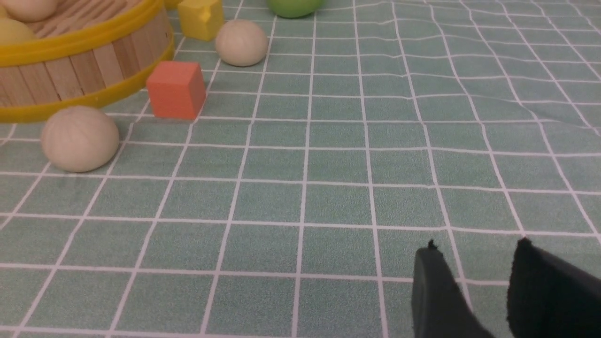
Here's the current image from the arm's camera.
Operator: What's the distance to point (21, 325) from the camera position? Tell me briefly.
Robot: Measured from the camera, point (21, 325) is 23.8 cm away.
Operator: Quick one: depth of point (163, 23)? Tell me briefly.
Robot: Looking through the camera, point (163, 23) is about 43.6 cm away.
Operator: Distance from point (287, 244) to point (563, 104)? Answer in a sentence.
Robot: The real-world distance between point (563, 104) and point (287, 244) is approximately 29.7 cm.
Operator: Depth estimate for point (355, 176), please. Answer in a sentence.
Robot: From the viewpoint of this photo, point (355, 176) is 32.6 cm away.
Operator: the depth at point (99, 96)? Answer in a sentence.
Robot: The distance between the camera and point (99, 96) comes out to 38.4 cm.
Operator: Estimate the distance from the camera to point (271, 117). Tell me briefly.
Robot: Measured from the camera, point (271, 117) is 38.7 cm away.
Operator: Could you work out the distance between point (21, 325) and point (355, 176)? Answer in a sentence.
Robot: The vector from point (21, 325) to point (355, 176) has a length of 23.3 cm.
